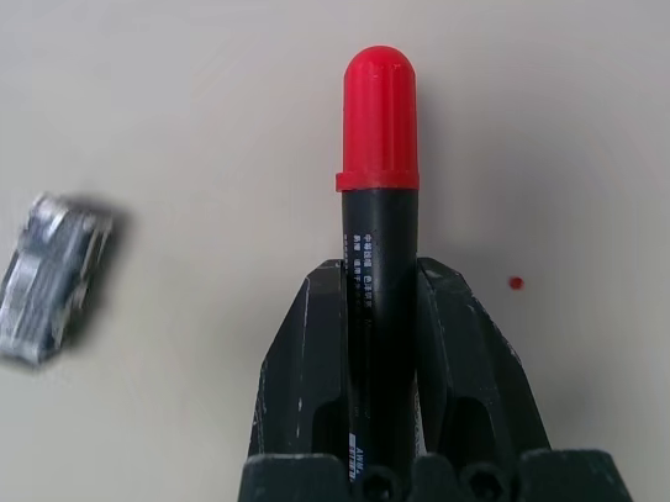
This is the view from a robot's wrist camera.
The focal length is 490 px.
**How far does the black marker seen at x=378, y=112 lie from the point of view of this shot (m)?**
0.108 m.

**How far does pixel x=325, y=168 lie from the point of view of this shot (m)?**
0.141 m.

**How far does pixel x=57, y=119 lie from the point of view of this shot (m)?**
0.136 m.

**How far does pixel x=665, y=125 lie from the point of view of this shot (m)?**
0.148 m.

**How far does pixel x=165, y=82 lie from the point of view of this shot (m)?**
0.137 m.

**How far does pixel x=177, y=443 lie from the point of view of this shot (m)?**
0.142 m.

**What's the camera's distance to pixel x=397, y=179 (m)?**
0.107 m.

